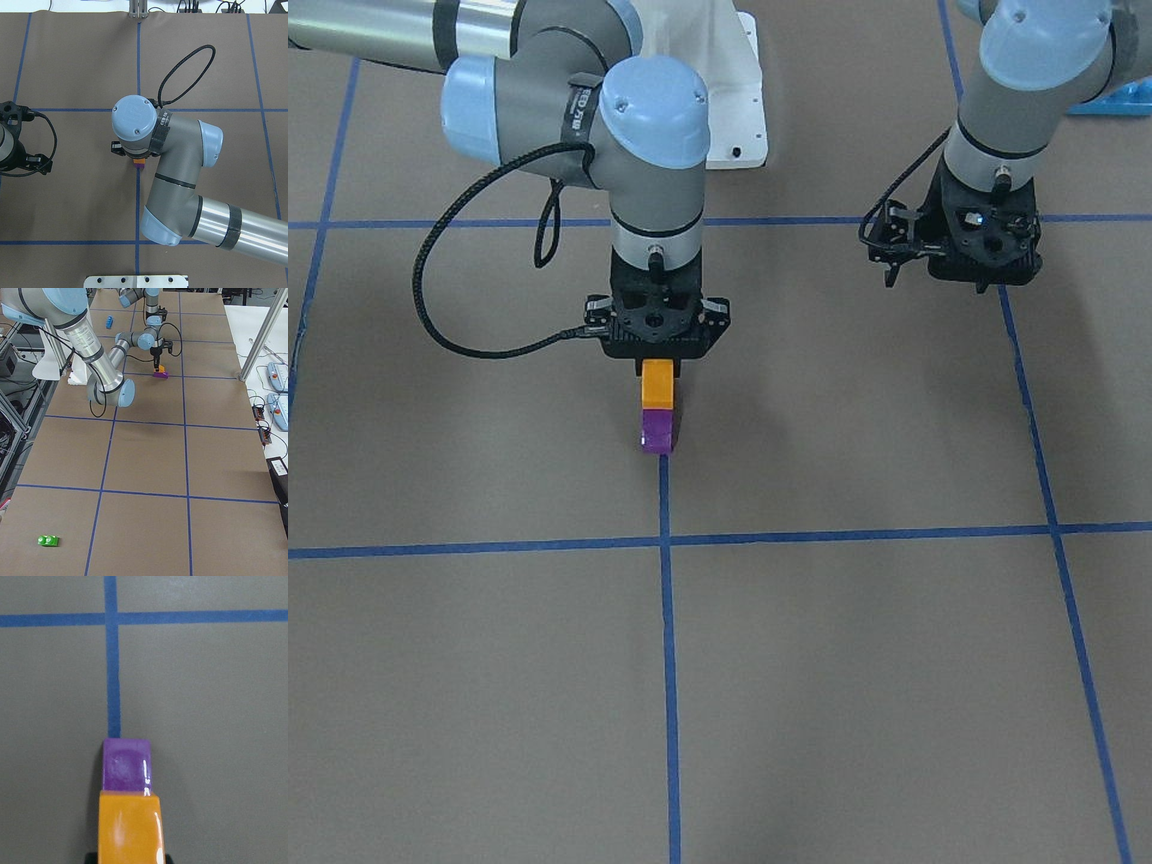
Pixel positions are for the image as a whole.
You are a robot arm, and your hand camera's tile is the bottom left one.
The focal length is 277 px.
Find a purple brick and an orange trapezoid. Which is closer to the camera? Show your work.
Purple brick: at (126, 765), depth ≈ 17.9 cm
Orange trapezoid: at (129, 827), depth ≈ 14.5 cm
Comparison: 14.5 < 17.9
Answer: orange trapezoid
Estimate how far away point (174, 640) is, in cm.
21.8
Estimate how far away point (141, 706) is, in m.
0.212
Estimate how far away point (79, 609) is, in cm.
21.9
